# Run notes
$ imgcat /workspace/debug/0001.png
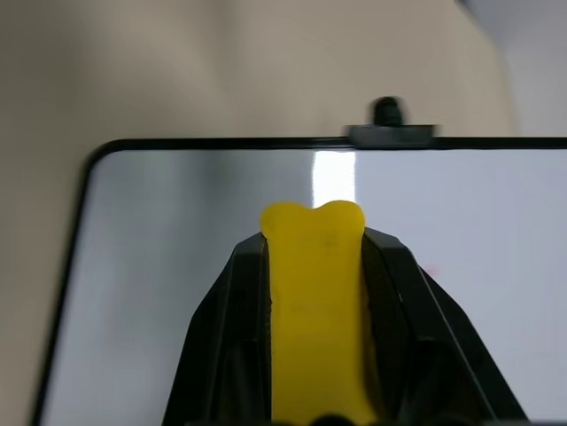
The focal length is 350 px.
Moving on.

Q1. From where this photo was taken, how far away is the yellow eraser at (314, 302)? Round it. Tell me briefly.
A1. 3 in, roughly.

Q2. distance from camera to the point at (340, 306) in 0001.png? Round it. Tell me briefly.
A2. 3 in from the camera.

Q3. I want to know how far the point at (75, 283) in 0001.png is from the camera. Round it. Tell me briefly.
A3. About 4 in from the camera.

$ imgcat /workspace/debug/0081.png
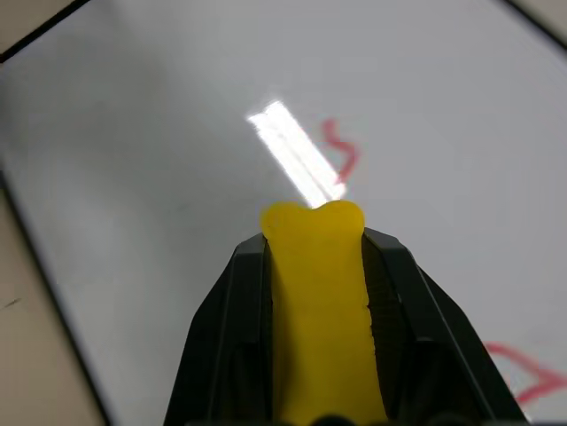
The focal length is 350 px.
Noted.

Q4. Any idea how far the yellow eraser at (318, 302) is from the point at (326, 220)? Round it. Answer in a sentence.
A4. The distance is about 1 in.

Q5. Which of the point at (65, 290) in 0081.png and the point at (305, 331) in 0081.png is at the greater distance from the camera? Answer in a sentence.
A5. I'd go with the point at (65, 290) in 0081.png.

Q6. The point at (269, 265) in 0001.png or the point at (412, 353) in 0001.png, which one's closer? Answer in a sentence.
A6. The point at (412, 353) in 0001.png is nearer.

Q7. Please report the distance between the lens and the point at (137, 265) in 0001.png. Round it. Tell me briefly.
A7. Roughly 4 in.

